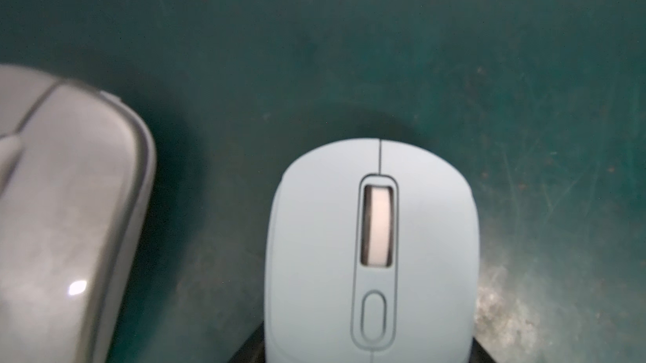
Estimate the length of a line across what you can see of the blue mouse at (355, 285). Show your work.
Physical span: about 5.3 cm
Edge pixels: (265, 284), (476, 287)
Span in the image = sqrt((476 - 265)^2 + (287 - 284)^2) = 211 px
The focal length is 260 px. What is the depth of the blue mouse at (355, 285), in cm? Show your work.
Depth = focal length * physical span / span in the image = 260 * 5.3 / 211 = 6.5 cm
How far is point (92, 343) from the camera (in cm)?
7.7
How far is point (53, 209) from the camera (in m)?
0.07
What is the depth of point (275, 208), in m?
0.07
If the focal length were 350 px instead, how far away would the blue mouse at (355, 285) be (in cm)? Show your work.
Depth = focal length * physical span / span in the image = 350 * 5.3 / 211 = 8.8 cm
